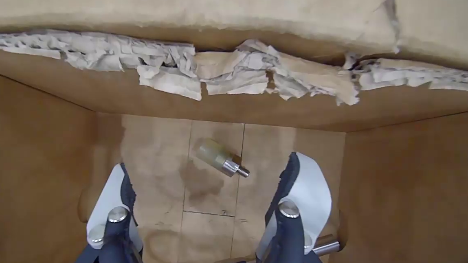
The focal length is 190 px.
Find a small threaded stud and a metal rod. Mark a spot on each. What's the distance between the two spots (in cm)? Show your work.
Small threaded stud: pixel (219, 158), depth: about 21.1 cm
Metal rod: pixel (327, 246), depth: about 20.8 cm
Difference across the image: about 16.0 cm
Depth difference = 21.1 - 20.8 = 0.3 cm
Distance = sqrt(difference across the image^2 + depth difference^2) = sqrt(16.0^2 + 0.3^2) = 16.0 cm
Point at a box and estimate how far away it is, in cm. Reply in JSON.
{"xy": [32, 176], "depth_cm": 14.5}
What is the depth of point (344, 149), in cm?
21.4
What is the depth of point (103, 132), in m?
0.23
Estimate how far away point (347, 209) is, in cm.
21.1
